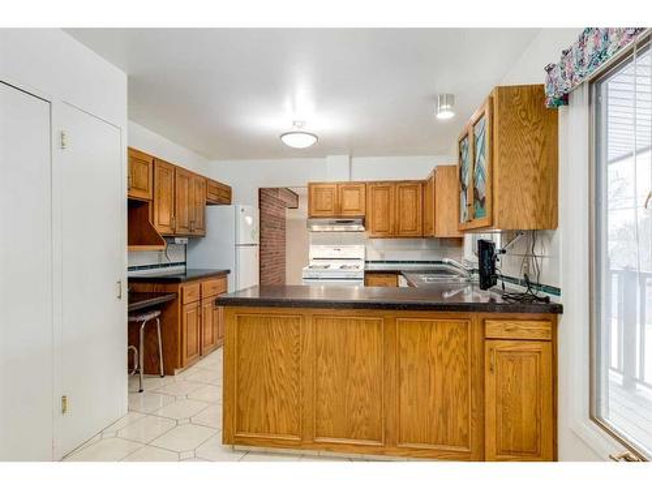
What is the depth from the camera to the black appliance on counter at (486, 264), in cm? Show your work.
Opposite edges: (485, 239), (486, 290)
Physical span across the view ~ 31.3 cm
Span in the image = sqrt((486 - 485)**2 + (290 - 239)**2) = 51 px
Focal length ~ 370 px
Depth = focal length * physical span / span in the image = 370 * 31.3 / 51 = 227.1 cm
